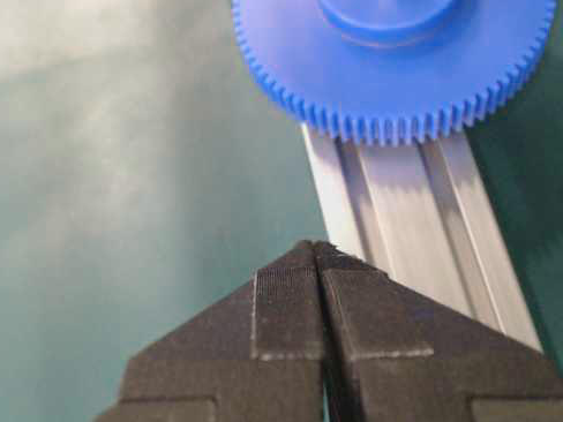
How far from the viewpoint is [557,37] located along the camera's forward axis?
323 millimetres

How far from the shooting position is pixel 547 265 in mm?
279

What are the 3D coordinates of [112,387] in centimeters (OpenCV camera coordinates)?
(-6.4, 6.7, 28.2)

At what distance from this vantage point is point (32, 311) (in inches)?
11.83

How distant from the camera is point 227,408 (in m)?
0.085

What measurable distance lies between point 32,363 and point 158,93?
129 mm

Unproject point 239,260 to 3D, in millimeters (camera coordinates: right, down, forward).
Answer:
(-17, 19, 297)

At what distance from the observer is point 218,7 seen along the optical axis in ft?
1.168

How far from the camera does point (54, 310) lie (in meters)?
0.299

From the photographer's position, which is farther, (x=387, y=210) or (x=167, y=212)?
(x=167, y=212)

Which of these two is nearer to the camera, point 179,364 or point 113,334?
point 179,364

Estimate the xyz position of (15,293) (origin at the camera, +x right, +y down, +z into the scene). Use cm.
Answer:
(-10.9, 3.4, 30.5)

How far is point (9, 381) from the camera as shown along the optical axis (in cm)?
28.9

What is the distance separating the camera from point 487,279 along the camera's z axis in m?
0.258

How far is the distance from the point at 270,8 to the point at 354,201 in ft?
0.259

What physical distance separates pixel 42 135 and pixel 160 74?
0.060 meters

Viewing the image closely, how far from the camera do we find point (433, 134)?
0.866 feet

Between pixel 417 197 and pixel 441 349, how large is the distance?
18.6 cm

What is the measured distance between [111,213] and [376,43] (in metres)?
0.130

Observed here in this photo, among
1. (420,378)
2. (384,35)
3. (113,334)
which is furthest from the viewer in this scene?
(113,334)

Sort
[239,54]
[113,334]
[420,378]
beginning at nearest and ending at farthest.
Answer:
[420,378] → [113,334] → [239,54]

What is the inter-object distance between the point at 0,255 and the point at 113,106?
0.082 meters
